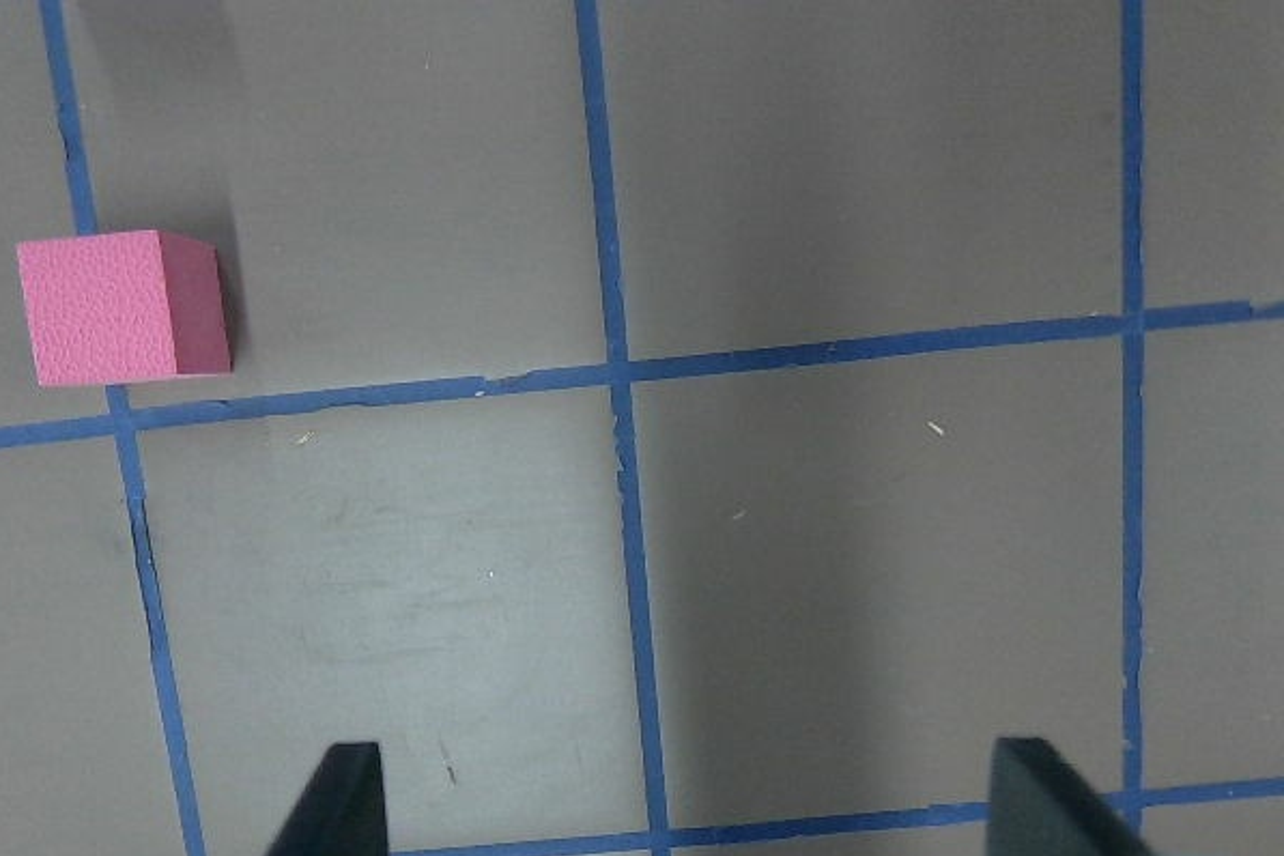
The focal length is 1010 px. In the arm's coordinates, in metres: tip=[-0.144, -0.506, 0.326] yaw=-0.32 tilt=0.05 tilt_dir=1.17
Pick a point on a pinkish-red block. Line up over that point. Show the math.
Pinkish-red block: at (121, 306)
Where the gripper would land: (650, 489)
Gap right in the picture ≈ -0.216 m
Gap up in the picture ≈ 0.087 m
Picture right, in the arm's axes = (cos(yaw), sin(yaw)) = (cos(-0.32), sin(-0.32)) = (0.949, -0.315)
Picture up, in the arm's axes = (-sin(yaw), cos(yaw)) = (0.315, 0.949)
Move = gap right * picture right + gap up * picture up = -0.216 * (0.949, -0.315) + 0.087 * (0.315, 0.949) = (-0.178, 0.151) m
New position = tip + move = (-0.144, -0.506) + (-0.178, 0.151) = (-0.322, -0.355) m
Distance to move = sqrt((-0.178)^2 + 0.151^2) = 0.233 m
Lined up to begin with (within 0.02 m)? 0.233 >= 0.02, so no
